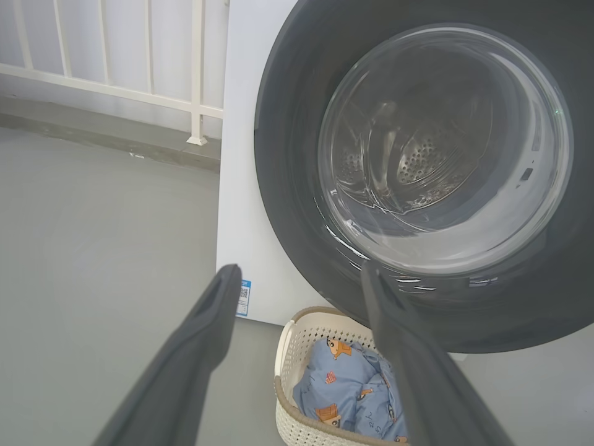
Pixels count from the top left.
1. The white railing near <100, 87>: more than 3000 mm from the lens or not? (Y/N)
N
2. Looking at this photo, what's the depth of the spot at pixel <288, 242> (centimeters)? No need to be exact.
The spot at pixel <288, 242> sits about 52 cm away.
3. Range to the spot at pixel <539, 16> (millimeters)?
Around 321 mm.
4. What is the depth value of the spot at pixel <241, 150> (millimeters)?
487 mm.
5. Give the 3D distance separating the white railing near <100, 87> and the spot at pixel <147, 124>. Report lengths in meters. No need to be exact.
Around 0.22 m.
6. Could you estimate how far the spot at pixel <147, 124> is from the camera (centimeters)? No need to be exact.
I'd estimate 140 cm.
